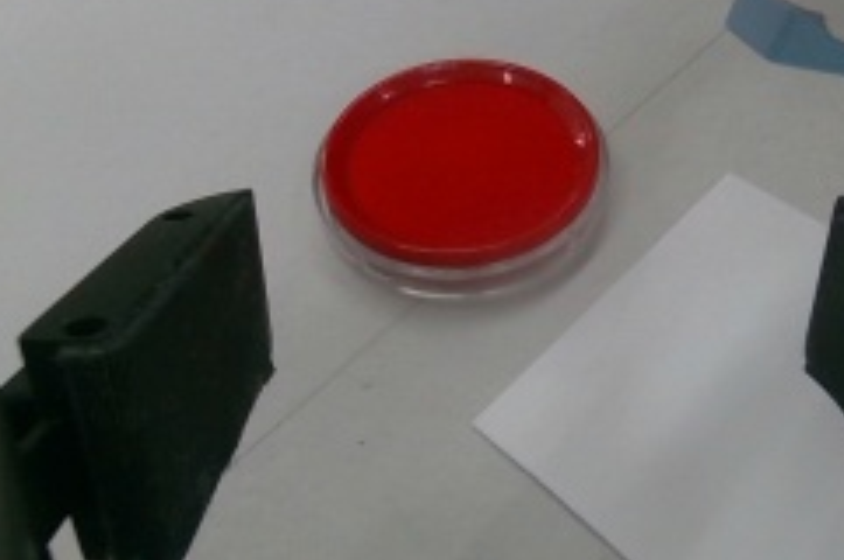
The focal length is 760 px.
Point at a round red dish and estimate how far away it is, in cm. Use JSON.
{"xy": [460, 152], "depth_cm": 21.0}
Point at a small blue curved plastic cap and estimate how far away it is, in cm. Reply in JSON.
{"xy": [786, 33], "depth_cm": 10.6}
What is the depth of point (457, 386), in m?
0.18
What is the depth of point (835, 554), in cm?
15.5
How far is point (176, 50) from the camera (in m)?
0.26
